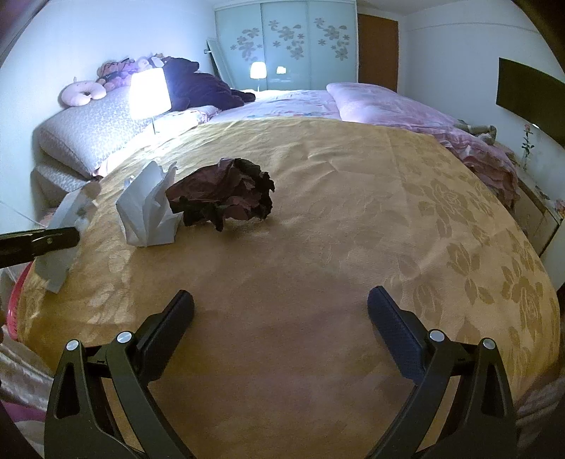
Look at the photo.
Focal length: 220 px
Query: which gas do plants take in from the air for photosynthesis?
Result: plants take in carbon dioxide for photosynthesis.
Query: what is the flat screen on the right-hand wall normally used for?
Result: watching shows or videos
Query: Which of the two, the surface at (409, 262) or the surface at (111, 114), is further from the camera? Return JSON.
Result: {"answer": "surface at (111, 114)"}
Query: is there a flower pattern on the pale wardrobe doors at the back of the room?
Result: yes, the pale doors have a flower pattern on them.
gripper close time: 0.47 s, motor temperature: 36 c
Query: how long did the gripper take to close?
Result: the gripper took 0.47 s to close.
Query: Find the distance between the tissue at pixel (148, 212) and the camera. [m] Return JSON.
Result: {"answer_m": 0.13}
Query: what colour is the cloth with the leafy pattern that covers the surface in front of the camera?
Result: gold or tan
